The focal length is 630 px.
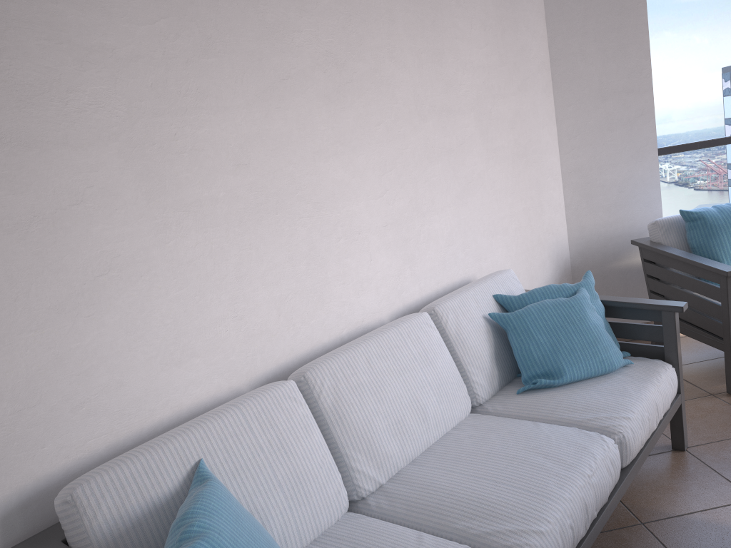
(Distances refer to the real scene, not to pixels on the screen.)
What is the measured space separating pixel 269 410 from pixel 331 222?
73cm

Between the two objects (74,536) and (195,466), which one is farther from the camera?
(195,466)

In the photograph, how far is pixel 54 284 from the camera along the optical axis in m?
1.42

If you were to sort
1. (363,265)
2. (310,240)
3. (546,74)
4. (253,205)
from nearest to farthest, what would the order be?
(253,205) → (310,240) → (363,265) → (546,74)

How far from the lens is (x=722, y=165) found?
4.09 metres

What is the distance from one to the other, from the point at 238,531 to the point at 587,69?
3201 mm

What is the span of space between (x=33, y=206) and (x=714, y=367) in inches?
126

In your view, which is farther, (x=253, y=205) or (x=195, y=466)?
(x=253, y=205)

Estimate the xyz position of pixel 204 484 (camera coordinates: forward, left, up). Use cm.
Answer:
(134, 34, -45)

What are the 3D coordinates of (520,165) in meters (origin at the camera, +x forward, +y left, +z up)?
(3.22, -0.79, 0.55)

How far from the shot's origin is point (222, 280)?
5.82 ft

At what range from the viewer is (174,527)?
1194mm

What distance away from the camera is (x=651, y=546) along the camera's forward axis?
6.48 feet

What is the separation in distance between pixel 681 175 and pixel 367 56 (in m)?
2.70

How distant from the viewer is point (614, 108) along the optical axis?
360 cm

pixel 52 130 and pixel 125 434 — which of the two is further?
pixel 125 434

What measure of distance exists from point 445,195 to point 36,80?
1670 mm

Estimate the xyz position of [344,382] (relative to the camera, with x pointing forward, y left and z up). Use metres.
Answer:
(1.84, 0.06, -0.31)

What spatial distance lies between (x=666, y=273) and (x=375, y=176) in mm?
1837

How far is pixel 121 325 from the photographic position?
154 centimetres

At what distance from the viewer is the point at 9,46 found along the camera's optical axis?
1.35 metres

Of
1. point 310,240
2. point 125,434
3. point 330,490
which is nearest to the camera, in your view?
point 125,434

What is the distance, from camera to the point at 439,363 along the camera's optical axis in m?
2.14
